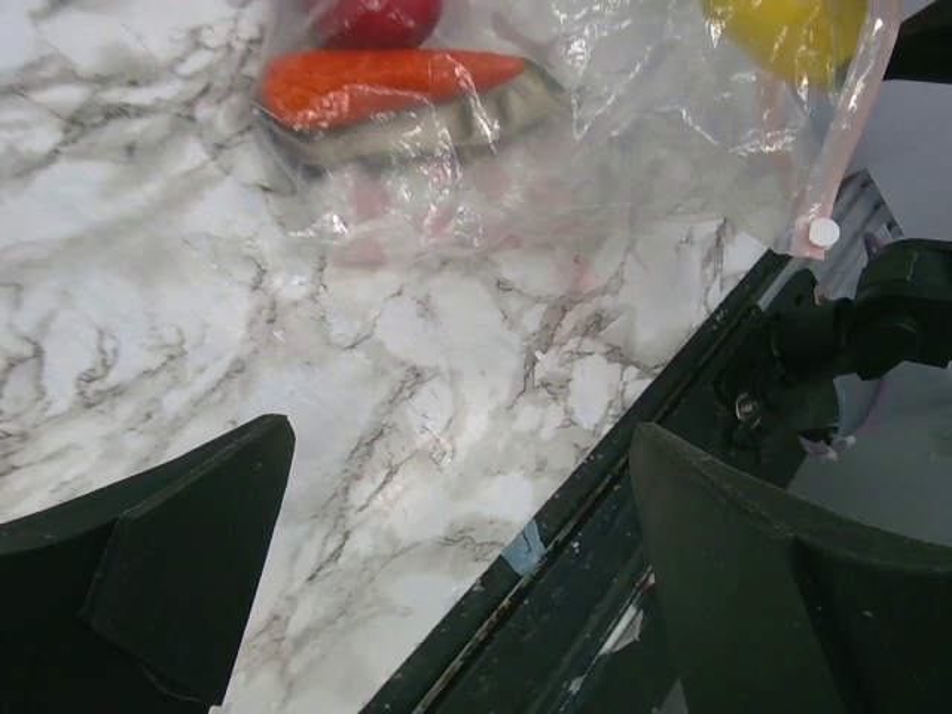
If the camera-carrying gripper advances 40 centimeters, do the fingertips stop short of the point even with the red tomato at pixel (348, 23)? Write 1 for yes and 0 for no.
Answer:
0
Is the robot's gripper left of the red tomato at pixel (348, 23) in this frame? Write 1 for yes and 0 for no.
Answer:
0
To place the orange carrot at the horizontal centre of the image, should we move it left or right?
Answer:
right
